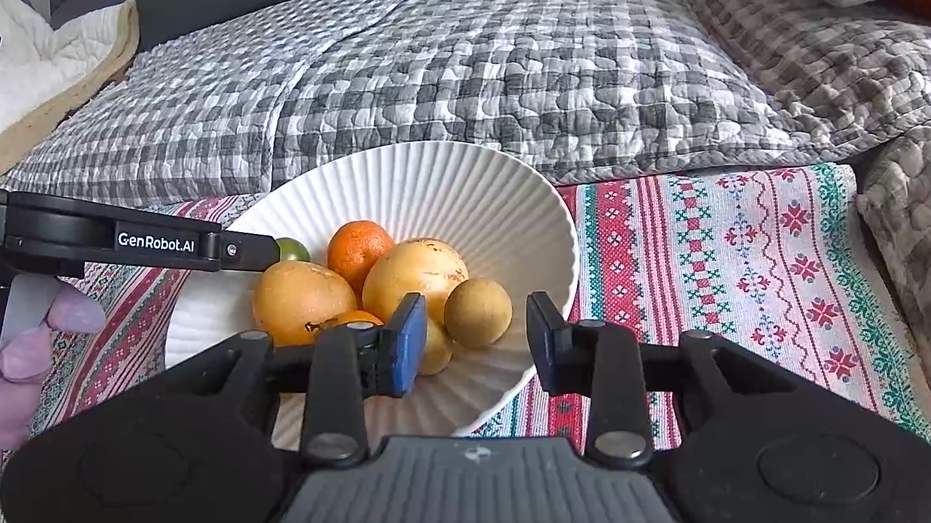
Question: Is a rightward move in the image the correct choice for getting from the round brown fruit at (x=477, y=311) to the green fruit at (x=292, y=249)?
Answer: no

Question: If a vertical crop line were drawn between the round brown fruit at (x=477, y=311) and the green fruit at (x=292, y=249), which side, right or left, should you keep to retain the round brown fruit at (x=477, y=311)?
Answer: right

